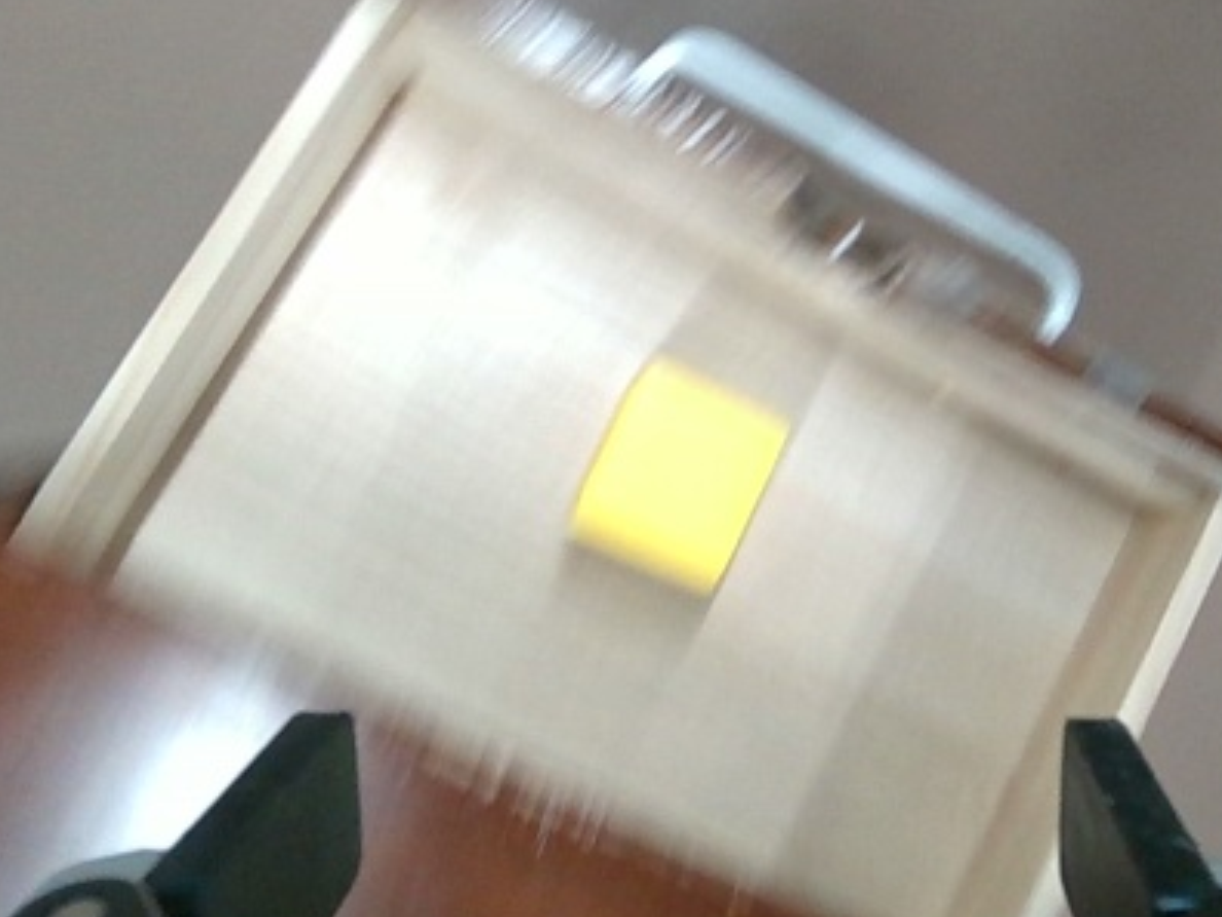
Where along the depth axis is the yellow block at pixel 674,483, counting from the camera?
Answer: 14.4 in.
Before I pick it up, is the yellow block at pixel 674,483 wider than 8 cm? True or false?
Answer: False.
